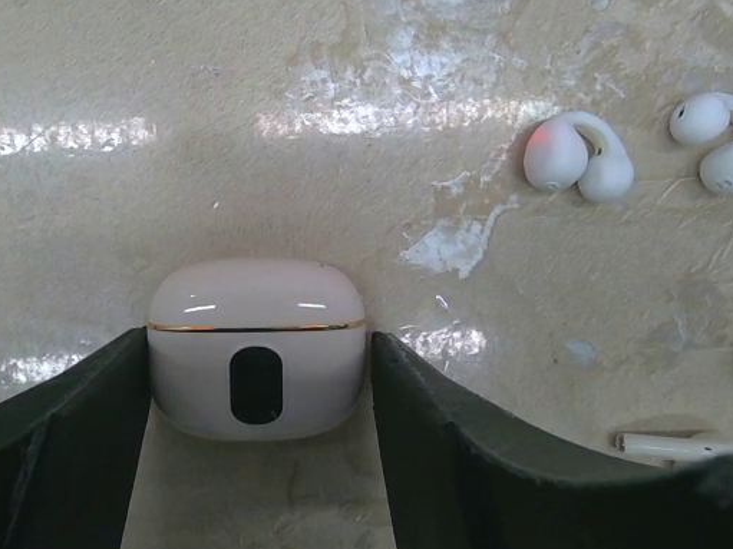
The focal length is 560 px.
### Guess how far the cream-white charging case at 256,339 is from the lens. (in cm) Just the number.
13

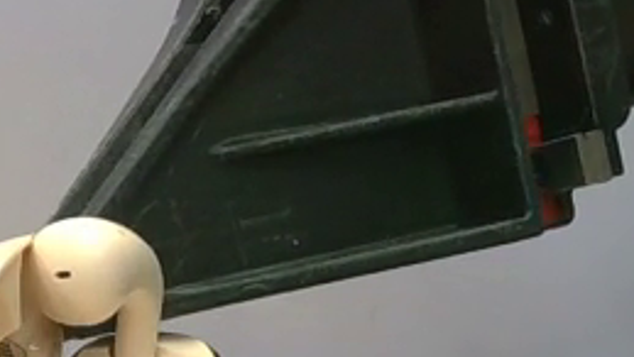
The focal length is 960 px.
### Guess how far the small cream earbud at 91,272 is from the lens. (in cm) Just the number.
13

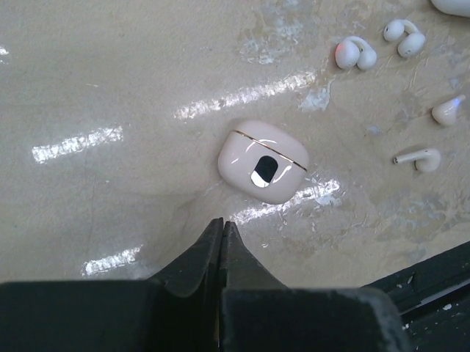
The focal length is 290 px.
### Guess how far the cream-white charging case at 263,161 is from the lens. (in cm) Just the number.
17

